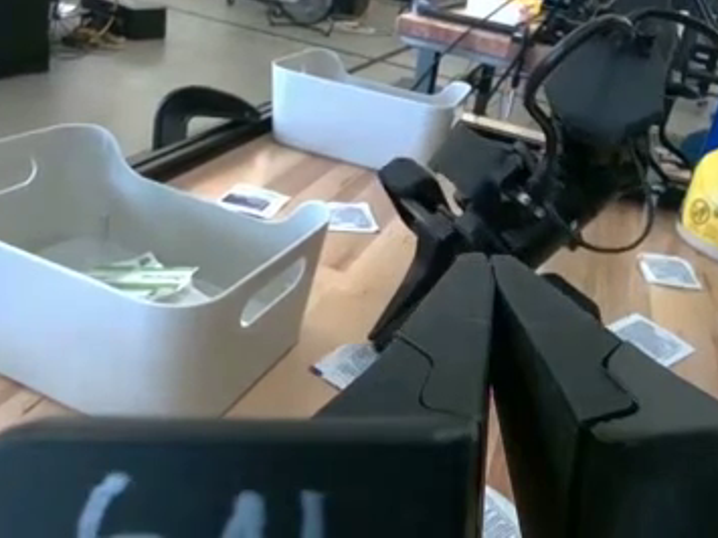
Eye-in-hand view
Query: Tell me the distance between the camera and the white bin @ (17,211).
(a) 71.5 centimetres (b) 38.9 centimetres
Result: b
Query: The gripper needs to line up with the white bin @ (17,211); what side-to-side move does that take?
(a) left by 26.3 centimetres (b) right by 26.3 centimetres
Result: a
